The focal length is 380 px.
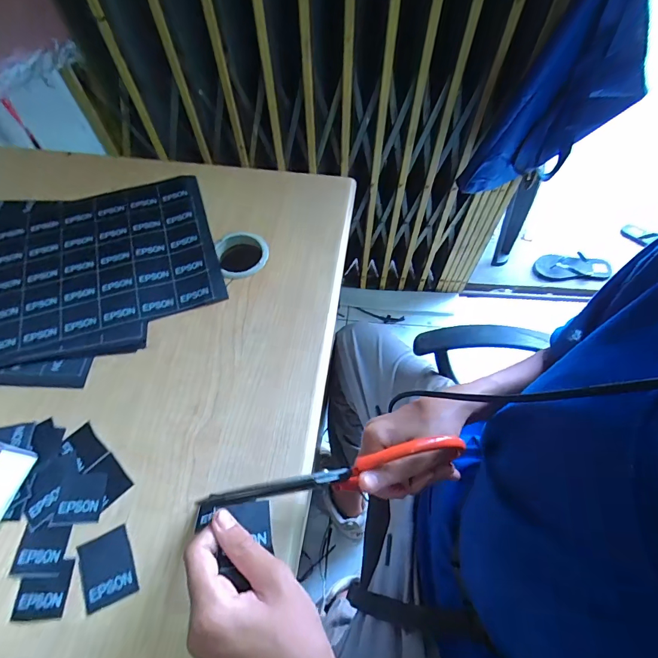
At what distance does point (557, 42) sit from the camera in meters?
0.57

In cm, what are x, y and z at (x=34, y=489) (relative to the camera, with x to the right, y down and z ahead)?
(-25.5, 13.8, 33.2)

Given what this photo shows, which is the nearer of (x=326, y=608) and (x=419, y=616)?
(x=419, y=616)

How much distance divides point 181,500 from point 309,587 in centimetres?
73.8

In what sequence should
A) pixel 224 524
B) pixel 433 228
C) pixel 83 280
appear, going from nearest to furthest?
pixel 224 524
pixel 83 280
pixel 433 228

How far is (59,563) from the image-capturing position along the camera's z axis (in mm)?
305

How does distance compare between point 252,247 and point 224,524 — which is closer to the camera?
point 224,524

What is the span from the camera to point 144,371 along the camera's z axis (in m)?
0.38

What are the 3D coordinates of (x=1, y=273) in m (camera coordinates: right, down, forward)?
(-0.375, -0.064, 0.439)

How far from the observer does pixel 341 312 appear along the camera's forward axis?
124.6cm

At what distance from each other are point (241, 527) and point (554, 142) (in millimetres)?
786

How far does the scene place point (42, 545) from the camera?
31.2 centimetres

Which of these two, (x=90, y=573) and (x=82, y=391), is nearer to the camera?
(x=90, y=573)

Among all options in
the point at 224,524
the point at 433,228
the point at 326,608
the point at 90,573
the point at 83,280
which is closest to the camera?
the point at 224,524

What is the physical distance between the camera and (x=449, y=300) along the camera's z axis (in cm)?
126.5

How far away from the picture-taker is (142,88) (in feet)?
2.67

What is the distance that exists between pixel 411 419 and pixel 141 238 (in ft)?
1.22

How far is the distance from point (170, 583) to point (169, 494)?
0.07m

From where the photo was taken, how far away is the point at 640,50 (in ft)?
1.88

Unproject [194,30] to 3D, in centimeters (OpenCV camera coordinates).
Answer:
(-25.0, -55.3, 71.2)

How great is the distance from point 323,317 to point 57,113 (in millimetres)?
815

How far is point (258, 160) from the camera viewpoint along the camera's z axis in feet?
3.04

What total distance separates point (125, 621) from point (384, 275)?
108.3cm
